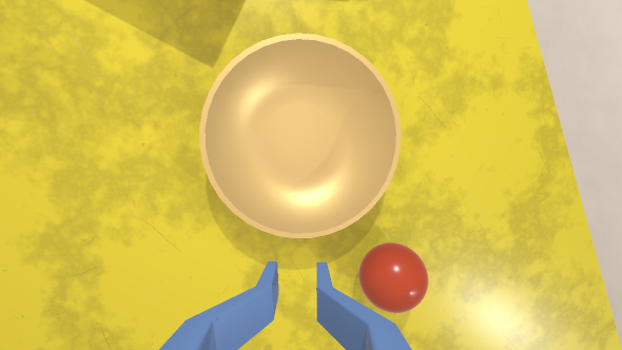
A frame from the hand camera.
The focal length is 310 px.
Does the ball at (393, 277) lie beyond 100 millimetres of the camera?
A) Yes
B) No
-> A
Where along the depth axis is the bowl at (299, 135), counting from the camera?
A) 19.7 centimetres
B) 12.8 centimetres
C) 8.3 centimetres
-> A
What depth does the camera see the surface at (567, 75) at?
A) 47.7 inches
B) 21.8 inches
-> B
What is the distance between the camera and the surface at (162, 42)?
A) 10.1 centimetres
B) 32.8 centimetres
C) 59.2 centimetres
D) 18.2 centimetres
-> D
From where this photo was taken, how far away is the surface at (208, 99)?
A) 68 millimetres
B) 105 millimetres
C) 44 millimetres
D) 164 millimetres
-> D
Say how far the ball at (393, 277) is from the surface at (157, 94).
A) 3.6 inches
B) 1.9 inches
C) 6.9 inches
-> C
